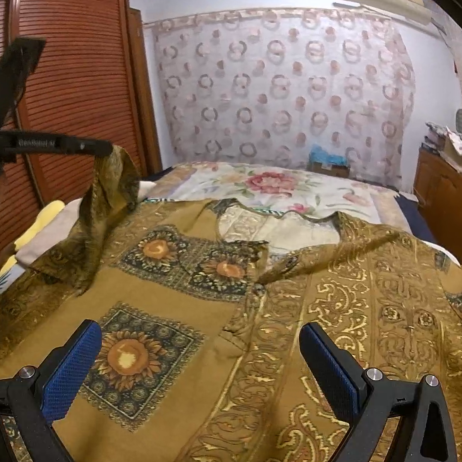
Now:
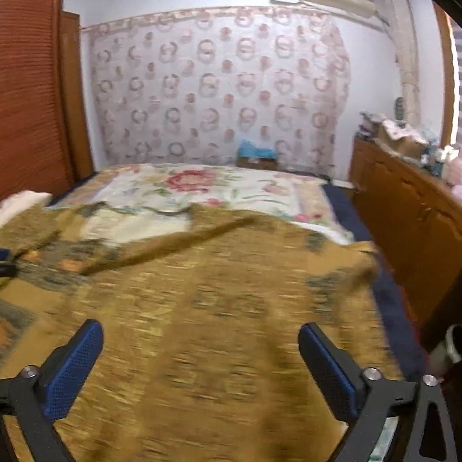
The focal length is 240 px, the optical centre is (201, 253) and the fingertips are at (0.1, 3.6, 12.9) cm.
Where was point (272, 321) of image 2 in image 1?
[439, 333]
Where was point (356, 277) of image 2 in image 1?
out of view
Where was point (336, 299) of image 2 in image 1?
out of view
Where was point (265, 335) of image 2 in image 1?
[438, 344]
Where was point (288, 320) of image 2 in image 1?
[450, 332]
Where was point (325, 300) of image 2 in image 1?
out of view
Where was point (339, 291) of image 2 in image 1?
out of view
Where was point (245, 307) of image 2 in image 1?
[419, 320]
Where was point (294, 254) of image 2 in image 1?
[431, 272]
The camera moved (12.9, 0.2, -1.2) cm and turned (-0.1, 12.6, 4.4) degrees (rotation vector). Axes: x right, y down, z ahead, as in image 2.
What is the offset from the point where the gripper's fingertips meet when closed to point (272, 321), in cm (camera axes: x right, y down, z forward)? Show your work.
Match in image 1: (439, 333)
Lens distortion: too large to triangulate
Depth ≈ 17.5 cm
Right of the camera ≈ 5.5 cm
Down from the camera ≈ 5.2 cm
From the fingertips = (right, down, depth) − fingertips = (5.5, 5.2, 17.5) − (0.1, 3.6, 12.9) = (5.4, 1.6, 4.6) cm
Between the fingers? no
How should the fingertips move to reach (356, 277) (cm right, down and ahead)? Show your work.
Match in image 1: out of view, so can't triangulate
Depth ≈ 19.6 cm
Right of the camera ≈ 15.0 cm
Down from the camera ≈ 2.3 cm
From the fingertips = (right, down, depth) − fingertips = (15.0, 2.3, 19.6) − (0.1, 3.6, 12.9) = (14.9, -1.3, 6.7) cm
Between the fingers? no
